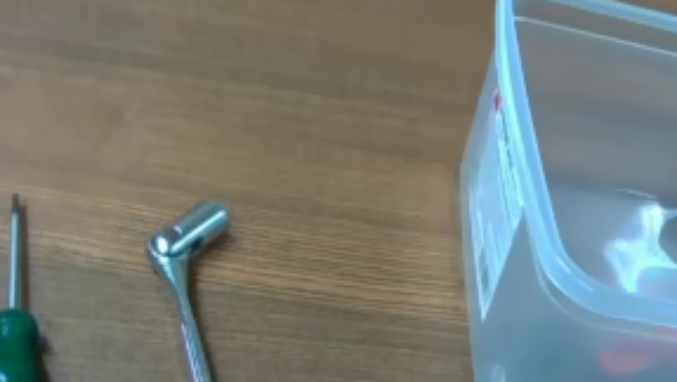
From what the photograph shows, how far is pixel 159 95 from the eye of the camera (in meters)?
0.39

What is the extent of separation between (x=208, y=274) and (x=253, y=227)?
1.28 inches

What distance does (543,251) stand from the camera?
211 mm

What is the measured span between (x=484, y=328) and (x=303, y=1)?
274 millimetres

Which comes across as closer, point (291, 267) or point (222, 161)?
point (291, 267)

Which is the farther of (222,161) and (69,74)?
(69,74)

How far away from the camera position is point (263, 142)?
37.6 cm

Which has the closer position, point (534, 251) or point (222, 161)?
point (534, 251)

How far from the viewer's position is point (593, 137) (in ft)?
1.22

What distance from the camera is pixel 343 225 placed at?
1.127 feet

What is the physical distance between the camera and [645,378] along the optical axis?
0.741 feet

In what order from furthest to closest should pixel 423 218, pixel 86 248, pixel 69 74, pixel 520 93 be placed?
pixel 69 74 → pixel 423 218 → pixel 86 248 → pixel 520 93

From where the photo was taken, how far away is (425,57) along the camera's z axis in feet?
1.52

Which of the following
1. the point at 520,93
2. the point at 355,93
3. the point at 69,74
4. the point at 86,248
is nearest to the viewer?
the point at 520,93

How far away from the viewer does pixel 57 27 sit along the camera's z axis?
0.42 metres

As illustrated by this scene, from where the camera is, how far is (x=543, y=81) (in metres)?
0.35

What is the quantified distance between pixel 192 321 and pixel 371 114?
16.7 centimetres

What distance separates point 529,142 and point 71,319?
0.567 feet

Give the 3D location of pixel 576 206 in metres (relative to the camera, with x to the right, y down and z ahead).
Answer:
(0.122, 0.008, 0.381)

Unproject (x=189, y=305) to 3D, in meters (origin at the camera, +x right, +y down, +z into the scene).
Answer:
(-0.055, 0.044, 0.296)

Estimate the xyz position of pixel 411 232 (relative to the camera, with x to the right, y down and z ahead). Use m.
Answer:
(0.034, 0.019, 0.348)

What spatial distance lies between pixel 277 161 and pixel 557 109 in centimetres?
13.6

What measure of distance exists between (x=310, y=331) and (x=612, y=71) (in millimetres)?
183
